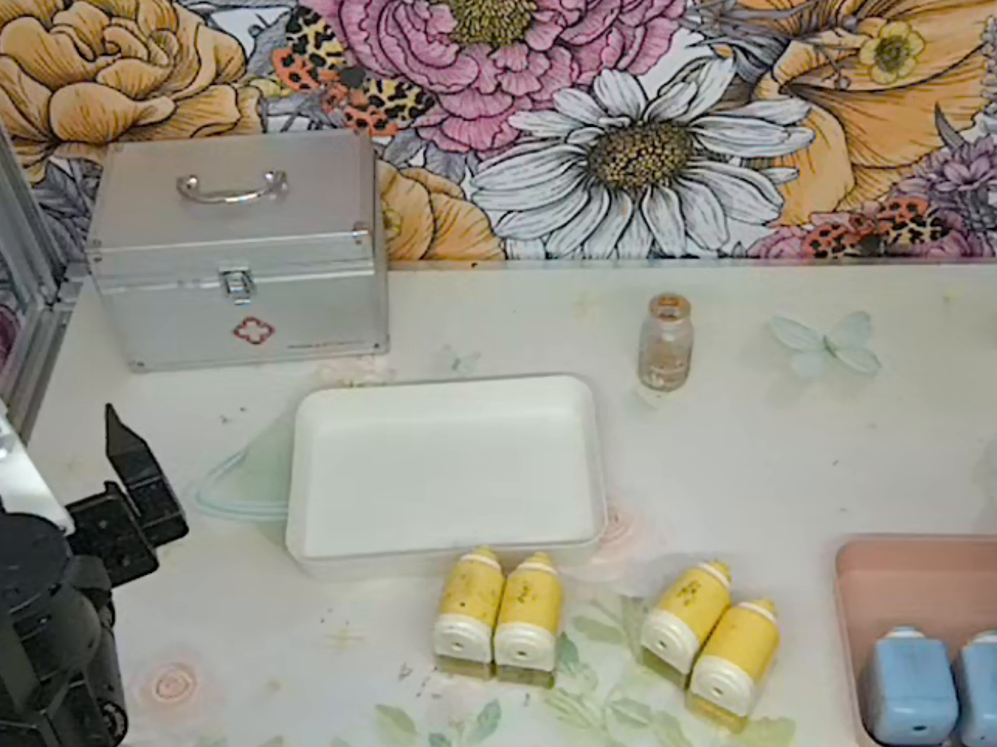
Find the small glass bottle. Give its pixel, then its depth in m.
(665, 340), 1.111 m
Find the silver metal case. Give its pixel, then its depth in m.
(202, 251), 1.058 m
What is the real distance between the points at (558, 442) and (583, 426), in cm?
2.8
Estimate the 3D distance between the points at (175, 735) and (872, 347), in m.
0.731
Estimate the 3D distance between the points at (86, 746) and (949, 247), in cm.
102.3
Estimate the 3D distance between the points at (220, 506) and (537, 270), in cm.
43.0
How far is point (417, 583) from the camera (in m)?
1.008
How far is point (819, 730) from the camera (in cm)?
92.3
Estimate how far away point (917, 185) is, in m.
1.204
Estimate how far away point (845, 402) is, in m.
1.132
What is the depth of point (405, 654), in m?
0.964
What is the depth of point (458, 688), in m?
0.941
